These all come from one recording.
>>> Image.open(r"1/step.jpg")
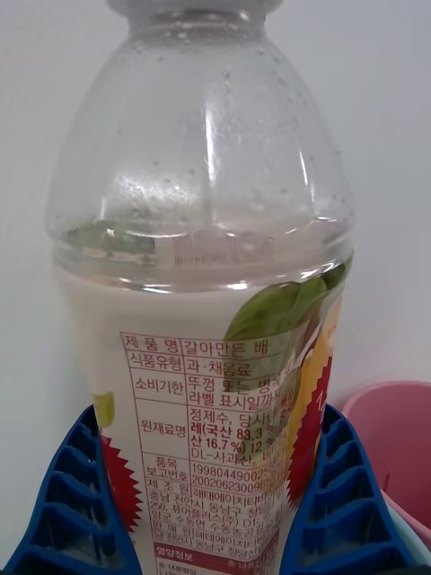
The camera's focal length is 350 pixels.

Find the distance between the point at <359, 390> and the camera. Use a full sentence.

The camera is separated from the point at <359, 390> by 29.7 cm.

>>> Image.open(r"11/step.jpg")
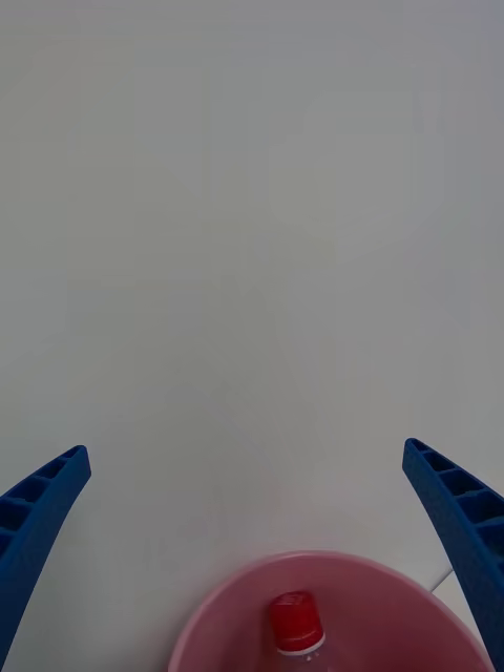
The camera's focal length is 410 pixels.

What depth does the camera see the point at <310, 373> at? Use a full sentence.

In this image, the depth of the point at <310, 373> is roughly 27.0 cm.

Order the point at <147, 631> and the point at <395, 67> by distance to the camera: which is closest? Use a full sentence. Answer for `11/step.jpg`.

For the point at <147, 631> versus the point at <395, 67>, closer to the camera is the point at <147, 631>.

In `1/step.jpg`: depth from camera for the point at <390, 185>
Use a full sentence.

Along the camera's viewing axis, the point at <390, 185> is 24.8 cm out.

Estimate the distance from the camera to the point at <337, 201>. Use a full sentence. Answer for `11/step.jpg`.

The estimated depth of the point at <337, 201> from the camera is 26.4 cm.

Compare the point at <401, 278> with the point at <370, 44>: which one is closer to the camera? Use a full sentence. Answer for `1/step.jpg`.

Of the point at <401, 278> and the point at <370, 44>, the one in front from the camera's view is the point at <370, 44>.

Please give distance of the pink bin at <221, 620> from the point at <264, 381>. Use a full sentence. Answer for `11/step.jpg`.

The real-world distance between the pink bin at <221, 620> and the point at <264, 381> is approximately 14.5 cm.

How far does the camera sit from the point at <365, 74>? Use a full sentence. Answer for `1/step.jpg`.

From the look of it, the point at <365, 74> is 21.6 cm from the camera.

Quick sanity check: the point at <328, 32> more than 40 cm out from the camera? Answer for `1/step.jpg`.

Nope.

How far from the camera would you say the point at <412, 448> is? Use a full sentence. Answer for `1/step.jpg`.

The picture puts the point at <412, 448> at a depth of 31.7 cm.

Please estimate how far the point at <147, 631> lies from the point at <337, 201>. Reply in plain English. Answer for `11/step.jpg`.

Straight-line distance, the point at <147, 631> to the point at <337, 201>: 27.7 cm.

